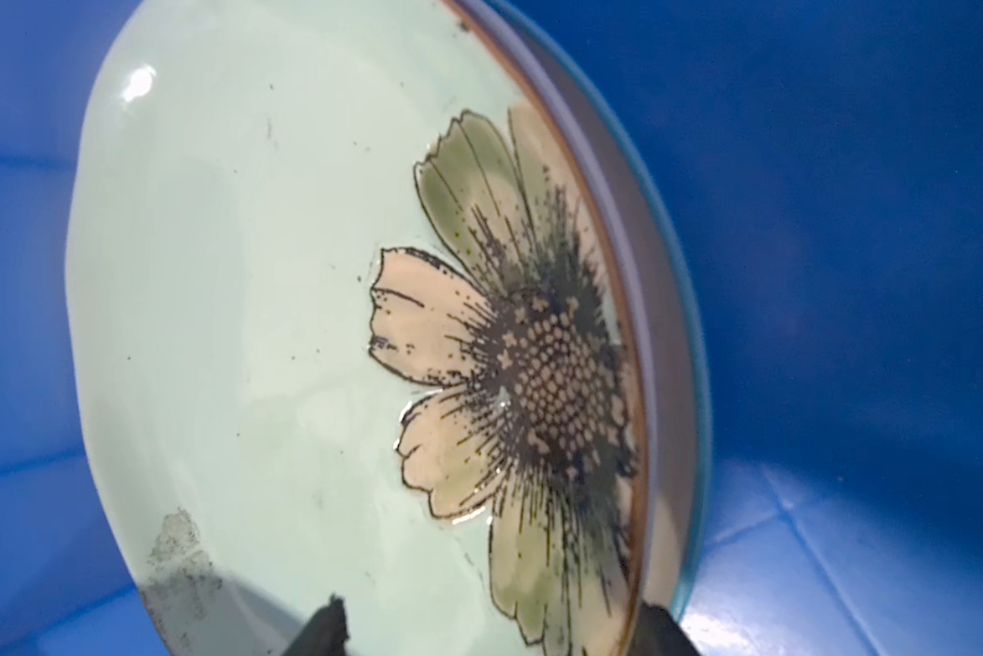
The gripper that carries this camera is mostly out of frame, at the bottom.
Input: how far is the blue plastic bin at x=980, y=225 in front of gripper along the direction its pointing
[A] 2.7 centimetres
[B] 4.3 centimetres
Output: A
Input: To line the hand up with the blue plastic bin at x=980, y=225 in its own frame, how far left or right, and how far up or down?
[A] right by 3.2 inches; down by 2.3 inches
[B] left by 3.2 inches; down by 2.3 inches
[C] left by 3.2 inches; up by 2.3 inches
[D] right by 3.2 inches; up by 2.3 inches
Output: D
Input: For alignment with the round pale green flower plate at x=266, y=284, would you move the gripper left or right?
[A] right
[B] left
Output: B
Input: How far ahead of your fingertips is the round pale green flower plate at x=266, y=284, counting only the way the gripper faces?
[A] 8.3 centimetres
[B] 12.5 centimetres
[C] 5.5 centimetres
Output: A
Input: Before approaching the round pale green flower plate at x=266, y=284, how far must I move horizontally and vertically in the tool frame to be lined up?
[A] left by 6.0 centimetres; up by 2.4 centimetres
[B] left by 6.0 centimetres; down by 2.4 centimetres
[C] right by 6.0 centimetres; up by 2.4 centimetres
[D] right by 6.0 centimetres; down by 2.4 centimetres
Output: A
